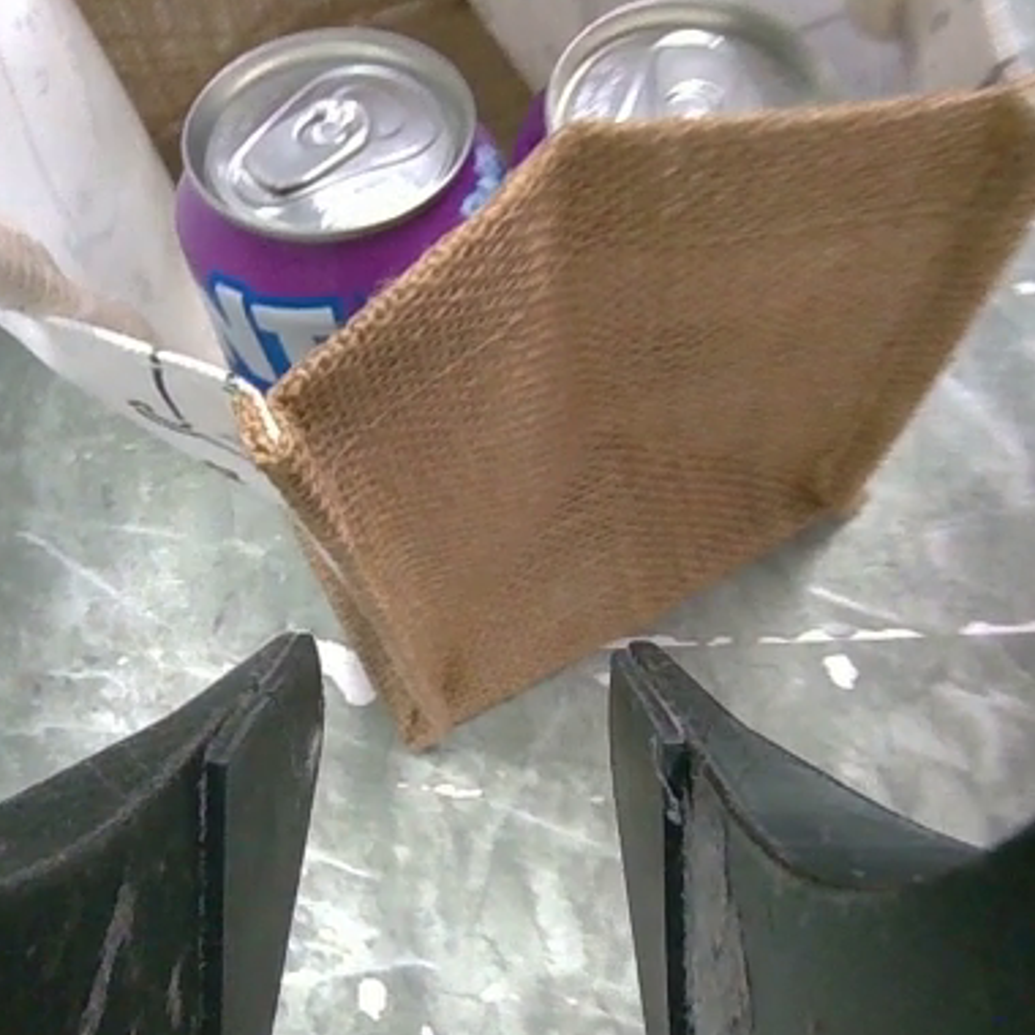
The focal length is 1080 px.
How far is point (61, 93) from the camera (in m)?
0.241
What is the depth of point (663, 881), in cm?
10.8
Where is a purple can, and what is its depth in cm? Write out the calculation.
Location: (336, 148)
Edges: (194, 273), (442, 60)
Apparent size = sqrt((442 - 194)^2 + (273 - 60)^2) = 327 px
Actual size ≈ 6.2 cm
Distance = focal length * actual size / apparent size = 1080 * 6.2 / 327 = 20.5 cm
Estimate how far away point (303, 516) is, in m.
0.149
